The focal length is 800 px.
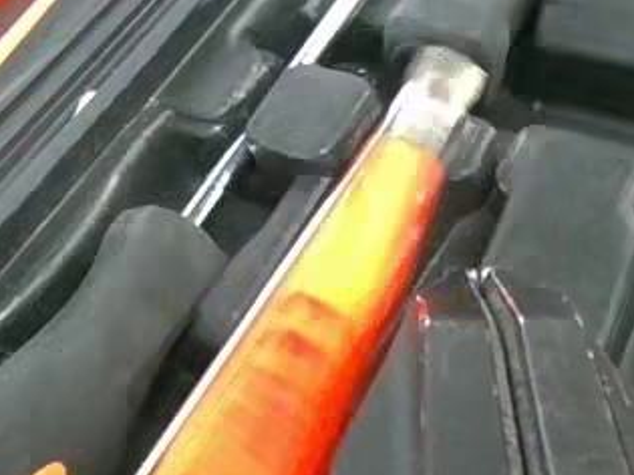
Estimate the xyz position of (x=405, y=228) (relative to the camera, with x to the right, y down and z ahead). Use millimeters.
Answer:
(13, -1, 111)

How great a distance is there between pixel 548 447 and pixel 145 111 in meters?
0.103

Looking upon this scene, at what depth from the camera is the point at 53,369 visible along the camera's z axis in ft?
0.366

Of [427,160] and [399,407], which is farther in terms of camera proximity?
[427,160]

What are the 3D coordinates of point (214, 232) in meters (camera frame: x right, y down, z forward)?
(-0.017, -0.001, 0.134)

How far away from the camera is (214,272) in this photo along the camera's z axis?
12.5 cm

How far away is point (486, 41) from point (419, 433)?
8.7cm

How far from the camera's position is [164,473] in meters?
0.089

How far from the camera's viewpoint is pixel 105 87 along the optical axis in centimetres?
14.1

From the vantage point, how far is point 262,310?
102 millimetres

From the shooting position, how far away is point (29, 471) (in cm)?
10.4

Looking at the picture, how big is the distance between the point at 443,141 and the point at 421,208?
0.014 metres

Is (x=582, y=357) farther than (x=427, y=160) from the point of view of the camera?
No

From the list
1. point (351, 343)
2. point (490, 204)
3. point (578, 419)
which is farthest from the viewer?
point (490, 204)

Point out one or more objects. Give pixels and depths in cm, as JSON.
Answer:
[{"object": "slim red screwdriver", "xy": [306, 369], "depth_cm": 9.3}]

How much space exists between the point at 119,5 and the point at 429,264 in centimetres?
8.0

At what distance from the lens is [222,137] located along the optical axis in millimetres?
140

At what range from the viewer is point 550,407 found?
6.4 cm
